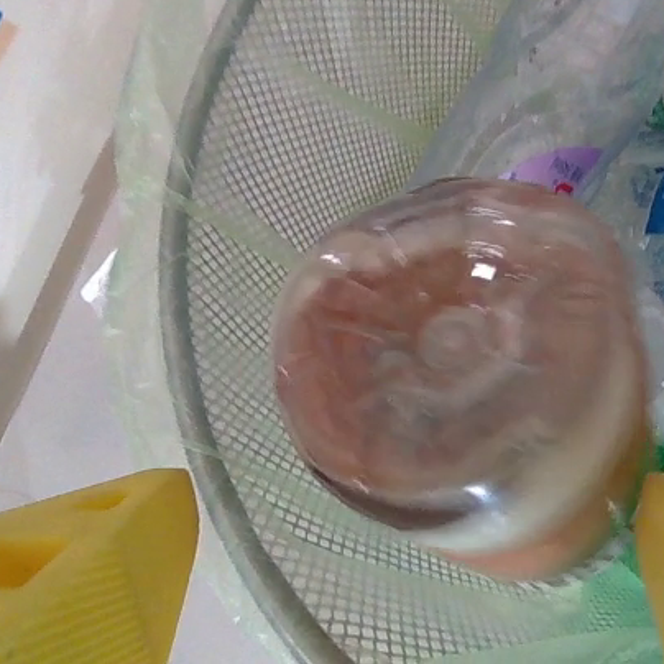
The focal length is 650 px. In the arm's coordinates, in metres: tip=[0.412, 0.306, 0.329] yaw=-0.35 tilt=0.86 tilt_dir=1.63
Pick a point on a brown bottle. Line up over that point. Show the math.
Brown bottle: pixel (462, 372)
Where the gripper would land: (418, 502)
Gap right in the picture ~ 0.007 m
Gap up in the picture ~ 0.019 m
Picture right, in the arm's axes = (cos(yaw), sin(yaw)) = (cos(-0.35), sin(-0.35)) = (0.939, -0.343)
Picture up, in the arm's axes = (-sin(yaw), cos(yaw)) = (0.343, 0.939)
Move = gap right * picture right + gap up * picture up = 0.007 * (0.939, -0.343) + 0.019 * (0.343, 0.939) = (0.013, 0.015) m
Goal = tip + move = (0.412, 0.306) + (0.013, 0.015) = (0.425, 0.321) m
Distance to move = sqrt(0.013**2 + 0.015**2) = 0.01985 m
Lined up before the move (within 0.02 m)? 0.01985 < 0.02, so yes
